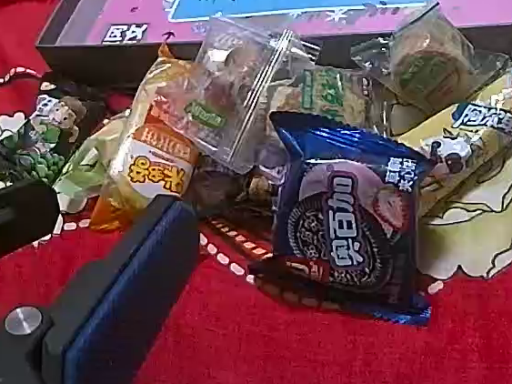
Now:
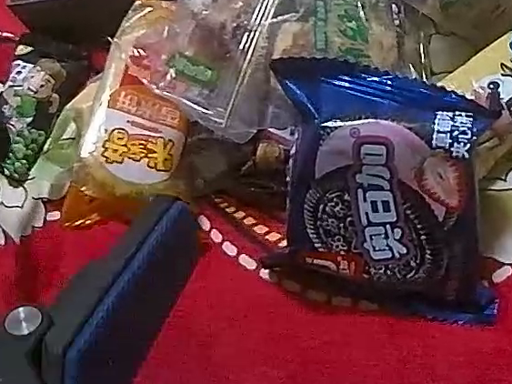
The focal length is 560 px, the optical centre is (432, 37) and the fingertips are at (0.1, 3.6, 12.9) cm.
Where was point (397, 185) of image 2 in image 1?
[358, 209]
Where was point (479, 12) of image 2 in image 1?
[430, 89]
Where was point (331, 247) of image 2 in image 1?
[306, 253]
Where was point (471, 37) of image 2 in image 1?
[423, 108]
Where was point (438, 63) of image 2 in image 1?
[396, 125]
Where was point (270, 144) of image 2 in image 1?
[261, 179]
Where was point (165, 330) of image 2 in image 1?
[163, 333]
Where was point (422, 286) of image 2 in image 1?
[373, 289]
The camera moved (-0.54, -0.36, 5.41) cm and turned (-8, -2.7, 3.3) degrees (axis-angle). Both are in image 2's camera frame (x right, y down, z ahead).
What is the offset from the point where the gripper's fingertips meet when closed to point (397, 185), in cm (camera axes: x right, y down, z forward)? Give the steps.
Match in image 1: (358, 209)
Lens distortion: too large to triangulate
Depth by eye ≈ 13.8 cm
Right of the camera = (x - centre x) * depth / focal length = (397 - 432) * 13.8 / 560 = -0.9 cm
Down from the camera = (y - centre y) * depth / focal length = (185 - 37) * 13.8 / 560 = 3.6 cm
Offset = (right, down, depth) - fingertips = (-0.9, 3.6, 13.8) - (0.1, 3.6, 12.9) = (-1.0, 0.0, 0.9) cm
If I closed now, would that point be between the fingertips? maybe
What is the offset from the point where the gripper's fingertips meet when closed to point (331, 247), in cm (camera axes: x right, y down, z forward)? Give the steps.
Match in image 1: (306, 253)
Lens distortion: too large to triangulate
Depth by eye ≈ 14.2 cm
Right of the camera ≈ -2.7 cm
Down from the camera ≈ 5.6 cm
Offset = (right, down, depth) - fingertips = (-2.7, 5.6, 14.2) - (0.1, 3.6, 12.9) = (-2.8, 2.0, 1.3) cm
If I closed now, would that point be between the fingertips? no
